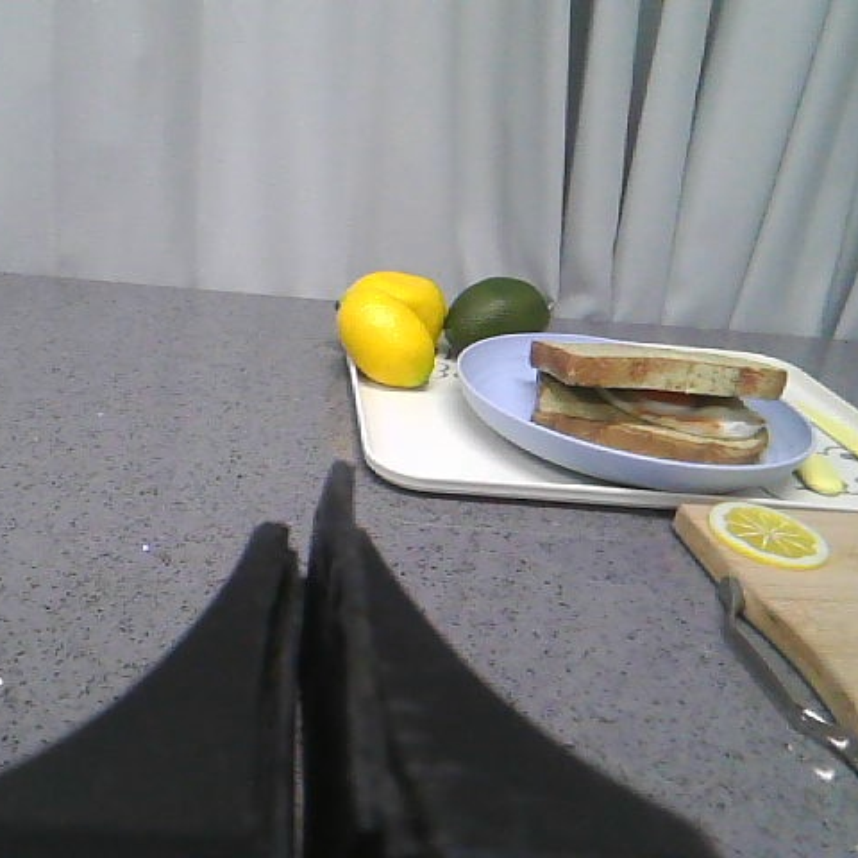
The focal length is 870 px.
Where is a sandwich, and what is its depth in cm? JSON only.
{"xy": [665, 403], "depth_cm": 55.0}
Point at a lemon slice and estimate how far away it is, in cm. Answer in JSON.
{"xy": [765, 535], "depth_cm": 45.3}
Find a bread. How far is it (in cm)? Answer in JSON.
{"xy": [587, 365], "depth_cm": 51.9}
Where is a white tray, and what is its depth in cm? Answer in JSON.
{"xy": [428, 442], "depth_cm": 55.3}
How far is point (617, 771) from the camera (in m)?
0.323
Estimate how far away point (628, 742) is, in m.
0.336
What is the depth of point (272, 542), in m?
0.111
